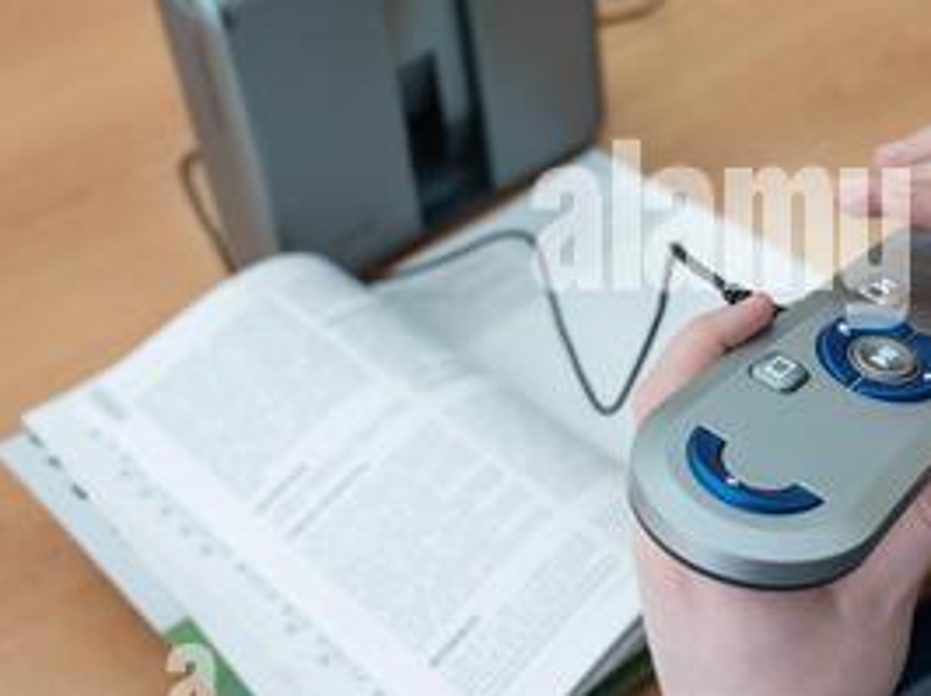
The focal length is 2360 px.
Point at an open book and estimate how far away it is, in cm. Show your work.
Location: (379, 491)
Edges: (99, 561), (813, 281)
Span in pixels = sqrt((813 - 99)**2 + (561 - 281)**2) = 767 px
Physical span ~ 34.4 cm
Distance from the camera = focal length * physical span / span in pixels = 2360 * 34.4 / 767 = 105.8 cm
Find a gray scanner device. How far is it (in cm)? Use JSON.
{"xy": [386, 12], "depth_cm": 115.5}
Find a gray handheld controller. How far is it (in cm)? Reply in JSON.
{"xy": [845, 410], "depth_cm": 82.4}
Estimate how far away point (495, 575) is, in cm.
102.3
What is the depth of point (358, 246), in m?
1.212
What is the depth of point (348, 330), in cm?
112.3
